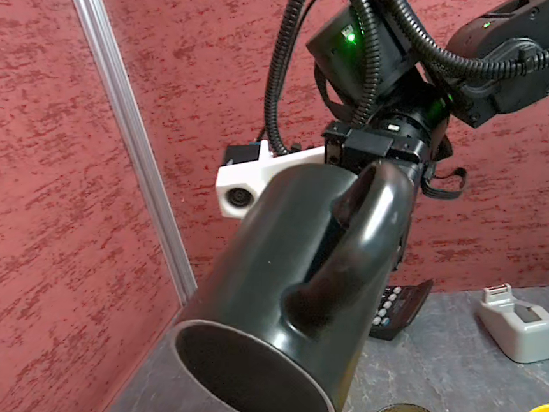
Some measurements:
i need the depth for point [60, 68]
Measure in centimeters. Roughly 70.8 centimeters.
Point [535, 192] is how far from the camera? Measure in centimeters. Roughly 71.1 centimeters.
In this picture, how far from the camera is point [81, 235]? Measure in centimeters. Roughly 69.0 centimeters.
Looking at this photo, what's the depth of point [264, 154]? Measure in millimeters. Roughly 323 millimeters.
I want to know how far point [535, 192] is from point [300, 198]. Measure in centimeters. Roughly 65.8 centimeters.
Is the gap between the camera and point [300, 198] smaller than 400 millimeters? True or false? True.
